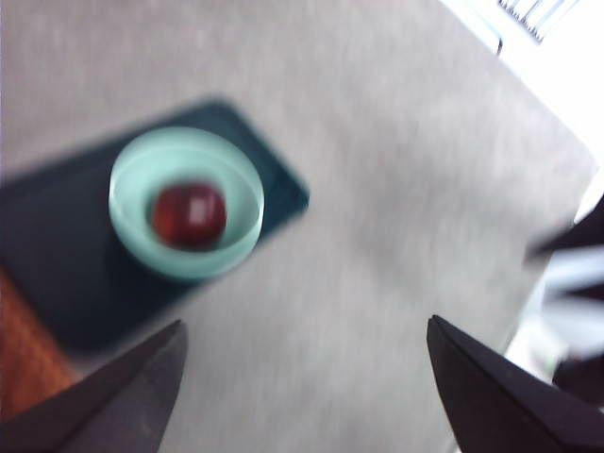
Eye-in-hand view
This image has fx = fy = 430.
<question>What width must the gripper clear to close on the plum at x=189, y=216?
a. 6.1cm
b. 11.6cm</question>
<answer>a</answer>
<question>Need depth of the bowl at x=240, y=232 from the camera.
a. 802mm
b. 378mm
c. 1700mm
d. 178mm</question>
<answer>b</answer>
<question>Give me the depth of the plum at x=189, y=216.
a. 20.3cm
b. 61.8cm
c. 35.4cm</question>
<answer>c</answer>
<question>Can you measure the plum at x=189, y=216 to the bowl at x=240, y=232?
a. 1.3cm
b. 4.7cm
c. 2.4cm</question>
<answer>b</answer>
